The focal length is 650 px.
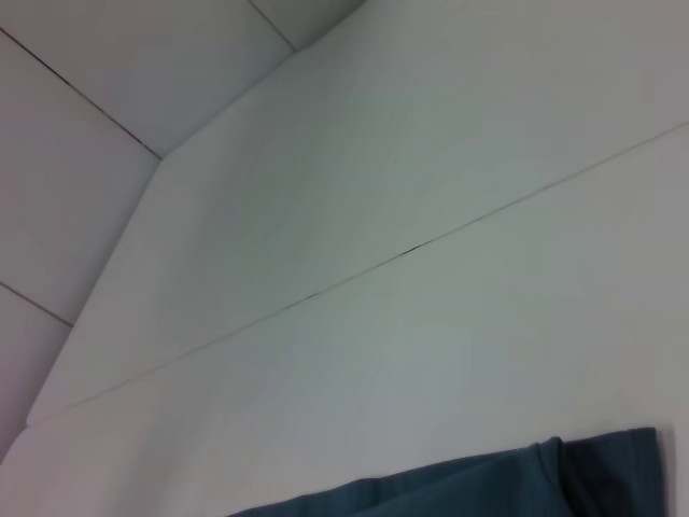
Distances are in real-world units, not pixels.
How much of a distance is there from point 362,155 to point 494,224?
0.835ft

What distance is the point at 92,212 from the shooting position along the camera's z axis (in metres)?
1.17

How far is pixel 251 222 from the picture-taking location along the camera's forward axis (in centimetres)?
79.3

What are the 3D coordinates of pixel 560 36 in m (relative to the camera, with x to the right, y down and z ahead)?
(0.179, -0.193, 0.562)

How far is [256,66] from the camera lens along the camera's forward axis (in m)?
1.14

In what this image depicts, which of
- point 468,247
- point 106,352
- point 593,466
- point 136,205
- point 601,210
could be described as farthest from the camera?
point 136,205

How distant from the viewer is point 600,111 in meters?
0.46

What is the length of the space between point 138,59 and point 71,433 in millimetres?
669

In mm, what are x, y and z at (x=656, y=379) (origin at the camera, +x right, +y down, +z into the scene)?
(145, 56, 314)

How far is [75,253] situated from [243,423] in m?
0.71

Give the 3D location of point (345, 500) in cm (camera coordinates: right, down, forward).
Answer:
(-0.3, 14.4, 39.7)

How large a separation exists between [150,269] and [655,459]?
792 millimetres

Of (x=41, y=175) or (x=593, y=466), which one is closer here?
(x=593, y=466)

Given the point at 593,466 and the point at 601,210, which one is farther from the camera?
the point at 601,210

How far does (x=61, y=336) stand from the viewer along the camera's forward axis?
3.495 ft

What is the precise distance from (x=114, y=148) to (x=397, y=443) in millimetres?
1017

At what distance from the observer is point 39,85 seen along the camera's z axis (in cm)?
116.1

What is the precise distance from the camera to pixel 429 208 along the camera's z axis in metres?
0.54

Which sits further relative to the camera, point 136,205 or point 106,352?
point 136,205

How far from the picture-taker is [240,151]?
3.273ft

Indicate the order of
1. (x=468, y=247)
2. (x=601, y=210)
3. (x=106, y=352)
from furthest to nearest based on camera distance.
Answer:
(x=106, y=352)
(x=468, y=247)
(x=601, y=210)

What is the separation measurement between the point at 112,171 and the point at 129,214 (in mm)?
86

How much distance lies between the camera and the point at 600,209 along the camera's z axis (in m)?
0.41
